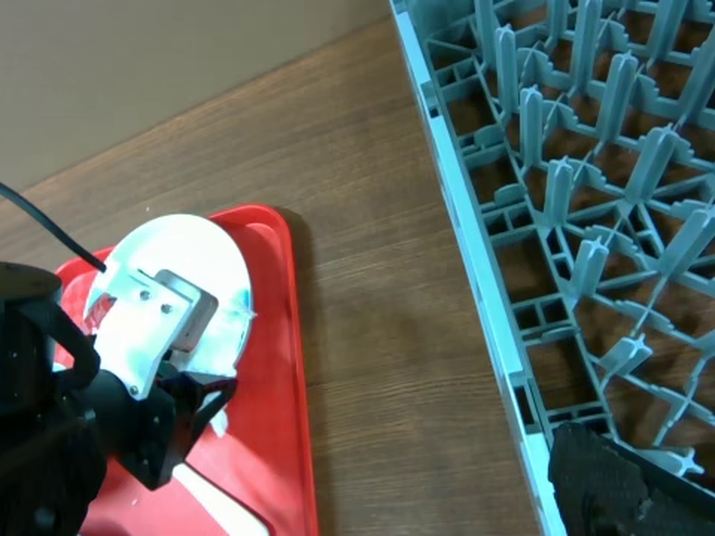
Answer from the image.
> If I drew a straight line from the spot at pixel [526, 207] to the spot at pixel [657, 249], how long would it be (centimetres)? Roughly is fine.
Approximately 8 centimeters
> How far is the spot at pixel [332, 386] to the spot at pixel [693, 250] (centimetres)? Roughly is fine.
Approximately 25 centimeters
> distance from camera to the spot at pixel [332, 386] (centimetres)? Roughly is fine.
Approximately 37 centimeters
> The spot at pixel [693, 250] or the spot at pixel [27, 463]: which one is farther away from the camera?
The spot at pixel [693, 250]
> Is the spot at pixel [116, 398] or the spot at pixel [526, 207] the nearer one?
The spot at pixel [116, 398]
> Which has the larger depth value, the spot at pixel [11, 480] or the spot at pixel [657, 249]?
The spot at pixel [657, 249]
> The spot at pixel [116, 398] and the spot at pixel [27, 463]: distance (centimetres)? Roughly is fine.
Approximately 23 centimeters
